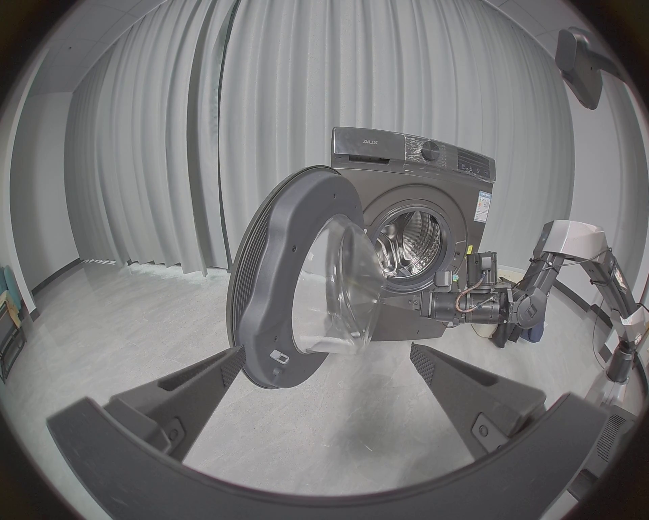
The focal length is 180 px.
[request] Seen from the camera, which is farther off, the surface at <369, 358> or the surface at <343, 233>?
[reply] surface at <369, 358>
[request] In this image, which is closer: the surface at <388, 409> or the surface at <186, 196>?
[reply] surface at <388, 409>
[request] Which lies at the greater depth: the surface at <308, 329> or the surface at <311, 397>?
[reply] surface at <311, 397>
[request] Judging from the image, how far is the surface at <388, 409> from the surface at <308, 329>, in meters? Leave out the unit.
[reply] 0.534
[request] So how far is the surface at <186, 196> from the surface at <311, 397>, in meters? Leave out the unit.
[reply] 1.279
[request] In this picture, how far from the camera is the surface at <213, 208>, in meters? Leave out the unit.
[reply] 1.064
